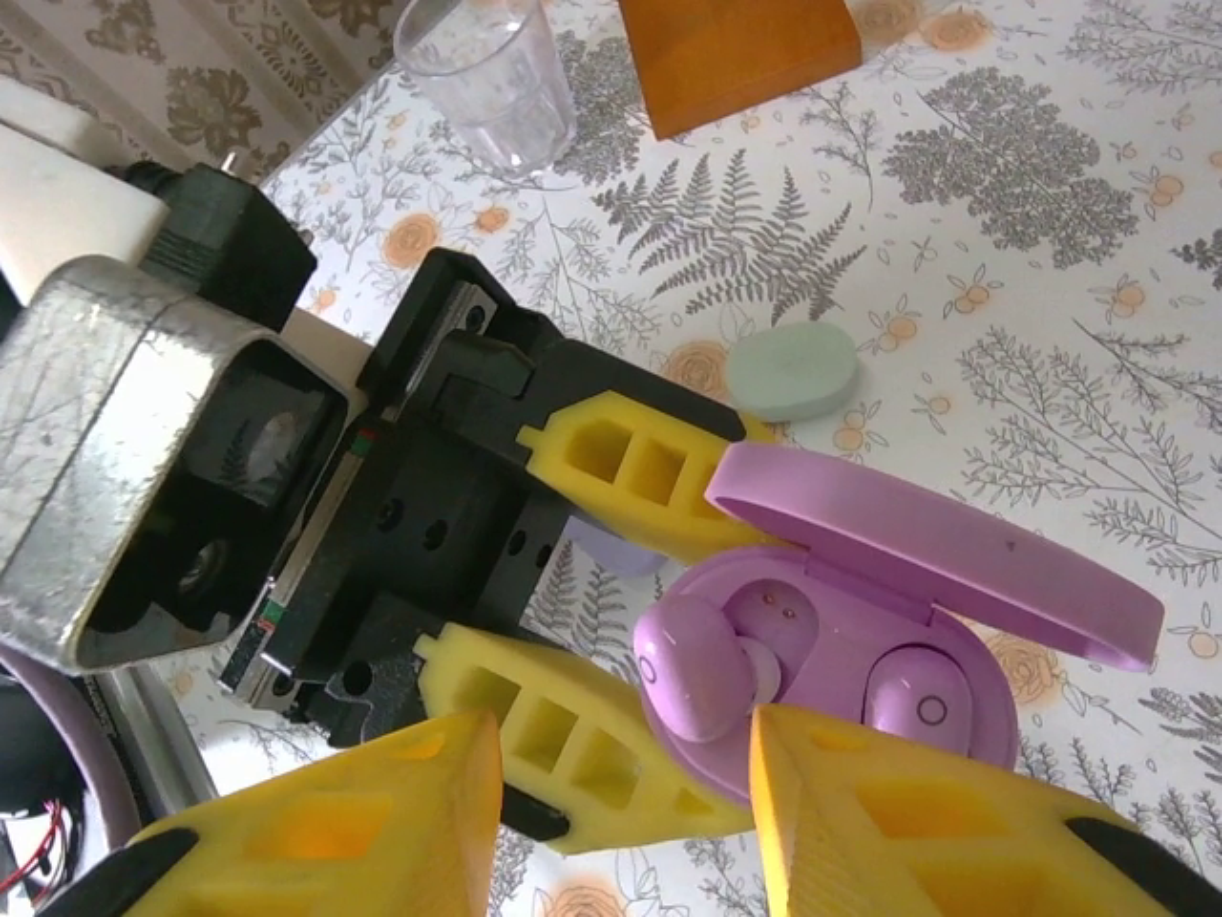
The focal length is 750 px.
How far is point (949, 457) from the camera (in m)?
0.325
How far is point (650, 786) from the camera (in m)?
0.120
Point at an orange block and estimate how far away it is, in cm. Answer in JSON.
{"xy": [736, 48], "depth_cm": 42.5}
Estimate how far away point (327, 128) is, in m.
0.534
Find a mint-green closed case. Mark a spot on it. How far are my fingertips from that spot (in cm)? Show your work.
Where the fingertips would meet: at (626, 742), depth ~ 9.3 cm
Mint-green closed case: at (793, 369), depth ~ 33.4 cm
Forward = object depth - fingertip depth = 33.4 - 9.3 = 24.1 cm
Right of the fingertips ~ 7.8 cm
Down from the fingertips ~ -7.5 cm
Distance = sqrt(forward**2 + right**2 + down**2) = sqrt(24.1**2 + 7.8**2 + (-7.5)**2) = 26.4 cm
